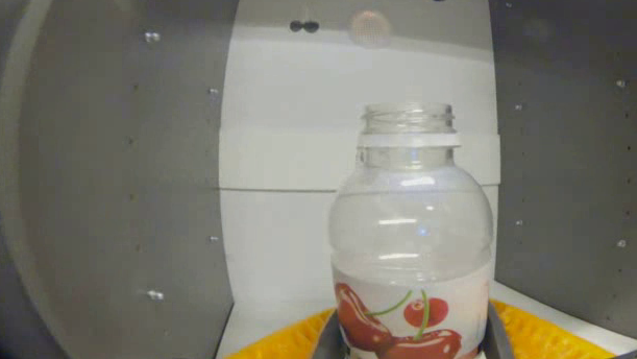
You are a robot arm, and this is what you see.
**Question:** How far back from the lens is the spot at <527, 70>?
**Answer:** 12.6 inches

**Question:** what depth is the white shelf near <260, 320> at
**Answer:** 14.3 inches

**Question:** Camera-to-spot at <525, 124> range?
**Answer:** 13.2 inches

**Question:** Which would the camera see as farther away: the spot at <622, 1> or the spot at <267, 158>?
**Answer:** the spot at <267, 158>

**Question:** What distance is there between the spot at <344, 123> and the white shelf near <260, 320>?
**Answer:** 11.3 inches

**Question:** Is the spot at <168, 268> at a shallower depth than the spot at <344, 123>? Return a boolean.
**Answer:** true

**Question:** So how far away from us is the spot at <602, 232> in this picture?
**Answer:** 8.7 inches

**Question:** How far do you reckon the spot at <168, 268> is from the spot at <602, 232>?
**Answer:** 14.0 inches

